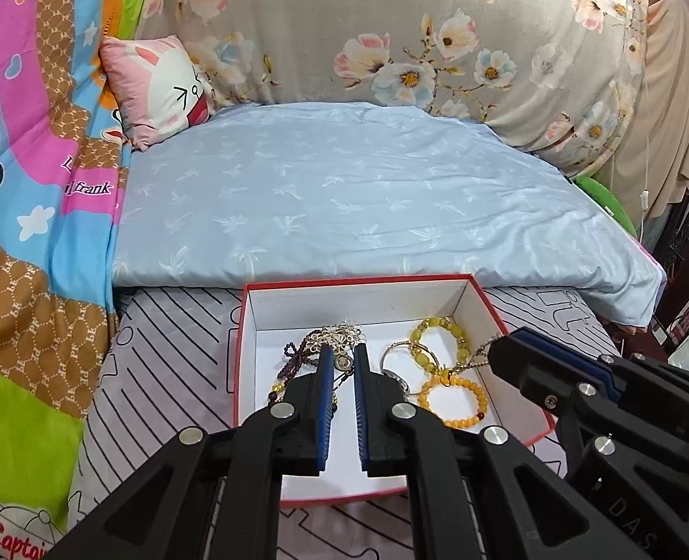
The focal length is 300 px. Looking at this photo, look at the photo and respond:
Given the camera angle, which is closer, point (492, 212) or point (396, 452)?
point (396, 452)

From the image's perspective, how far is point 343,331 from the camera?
29.6cm

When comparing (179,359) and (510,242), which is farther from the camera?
(510,242)

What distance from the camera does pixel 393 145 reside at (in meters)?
0.691

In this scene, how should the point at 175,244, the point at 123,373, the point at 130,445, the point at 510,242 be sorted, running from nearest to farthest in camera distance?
the point at 130,445 < the point at 123,373 < the point at 175,244 < the point at 510,242

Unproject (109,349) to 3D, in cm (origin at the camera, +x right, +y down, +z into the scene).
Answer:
(-28.1, 8.5, 26.9)

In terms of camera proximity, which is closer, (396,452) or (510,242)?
(396,452)

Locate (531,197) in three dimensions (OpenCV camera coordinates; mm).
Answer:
(440, -192, 586)

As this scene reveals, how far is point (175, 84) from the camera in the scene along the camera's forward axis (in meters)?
0.580

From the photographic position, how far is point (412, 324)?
31.9 cm

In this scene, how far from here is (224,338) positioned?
27.9cm

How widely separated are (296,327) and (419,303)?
130 mm

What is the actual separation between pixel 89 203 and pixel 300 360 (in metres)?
0.387

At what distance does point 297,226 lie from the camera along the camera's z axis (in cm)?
37.5

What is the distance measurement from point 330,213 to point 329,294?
0.167 m

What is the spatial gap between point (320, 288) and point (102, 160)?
0.478m

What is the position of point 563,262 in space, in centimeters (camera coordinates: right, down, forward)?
(36.3, -2.7, 39.9)

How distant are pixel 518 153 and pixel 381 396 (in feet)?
3.747

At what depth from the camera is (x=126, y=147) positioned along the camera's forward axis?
1.693ft

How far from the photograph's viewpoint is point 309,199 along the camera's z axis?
1.409ft

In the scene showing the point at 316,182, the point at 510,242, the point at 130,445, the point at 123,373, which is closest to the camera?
the point at 130,445

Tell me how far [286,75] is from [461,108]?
0.637m

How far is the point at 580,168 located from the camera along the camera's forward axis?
0.880m
